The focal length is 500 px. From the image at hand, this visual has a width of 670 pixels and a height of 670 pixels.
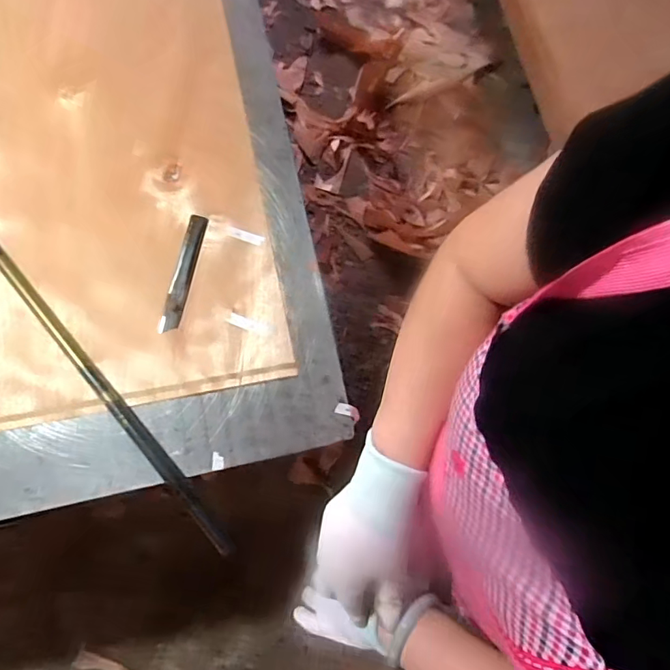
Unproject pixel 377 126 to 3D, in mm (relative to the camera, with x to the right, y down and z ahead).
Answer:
(132, -654, 1566)

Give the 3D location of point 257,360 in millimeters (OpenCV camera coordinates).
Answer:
(-100, 32, 641)

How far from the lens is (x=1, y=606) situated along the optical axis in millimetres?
1364

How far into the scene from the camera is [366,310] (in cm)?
149.9

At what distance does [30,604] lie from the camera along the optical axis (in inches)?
54.63

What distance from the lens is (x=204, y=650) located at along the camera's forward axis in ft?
4.225

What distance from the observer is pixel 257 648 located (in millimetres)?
1321

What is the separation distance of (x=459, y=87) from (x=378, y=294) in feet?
2.378

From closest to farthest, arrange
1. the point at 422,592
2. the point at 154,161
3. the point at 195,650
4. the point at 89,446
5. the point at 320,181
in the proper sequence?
the point at 422,592 < the point at 89,446 < the point at 154,161 < the point at 195,650 < the point at 320,181

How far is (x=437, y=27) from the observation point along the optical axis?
1.630 m

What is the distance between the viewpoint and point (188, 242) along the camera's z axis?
65.0 centimetres

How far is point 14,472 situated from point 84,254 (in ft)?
0.912

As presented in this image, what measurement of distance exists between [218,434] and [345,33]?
5.004ft

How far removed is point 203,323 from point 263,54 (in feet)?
1.390

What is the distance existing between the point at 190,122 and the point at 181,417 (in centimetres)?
40.6

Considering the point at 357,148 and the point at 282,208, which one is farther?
the point at 357,148

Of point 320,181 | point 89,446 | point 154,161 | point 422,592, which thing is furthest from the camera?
point 320,181

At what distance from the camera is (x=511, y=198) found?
375 mm

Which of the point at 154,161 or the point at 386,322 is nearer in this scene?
the point at 154,161

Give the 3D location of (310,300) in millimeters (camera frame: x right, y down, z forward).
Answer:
(-33, -46, 672)

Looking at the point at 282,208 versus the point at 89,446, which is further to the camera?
the point at 282,208

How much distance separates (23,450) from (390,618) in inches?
18.21

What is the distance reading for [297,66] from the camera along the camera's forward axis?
1.613 m
